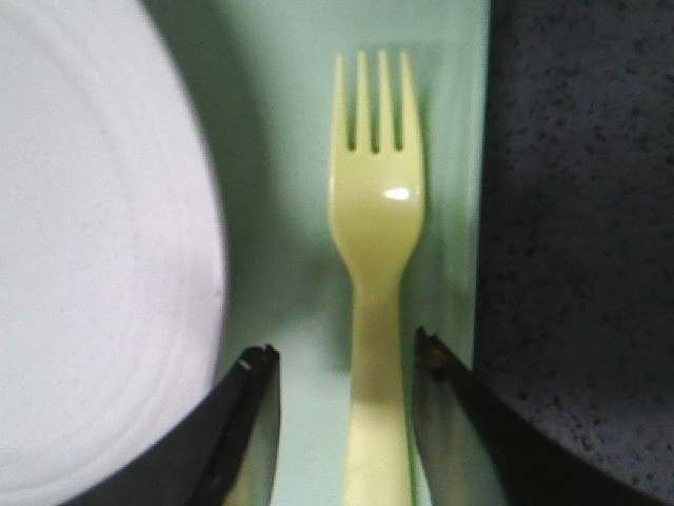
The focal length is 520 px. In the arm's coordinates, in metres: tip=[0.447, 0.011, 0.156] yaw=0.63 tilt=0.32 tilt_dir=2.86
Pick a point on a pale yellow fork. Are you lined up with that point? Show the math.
Pale yellow fork: pixel (375, 205)
Where the gripper would land: (365, 345)
Gap right in the picture ≈ 0.004 m
Gap up in the picture ≈ 0.039 m
Picture right, in the arm's axes = (cos(yaw), sin(yaw)) = (cos(0.63), sin(0.63)) = (0.808, 0.589)
Picture up, in the arm's axes = (-sin(yaw), cos(yaw)) = (-0.589, 0.808)
Move = gap right × picture right + gap up × picture up = 0.004 × (0.808, 0.589) + 0.039 × (-0.589, 0.808) = (-0.020, 0.034) m
Goal = tip + move = (0.447, 0.011) + (-0.020, 0.034) = (0.427, 0.045) m
Distance to move = √((-0.020)² + 0.034²) = 0.039 m
Lined up (within 0.02 m)? 0.039 ≥ 0.02, so no
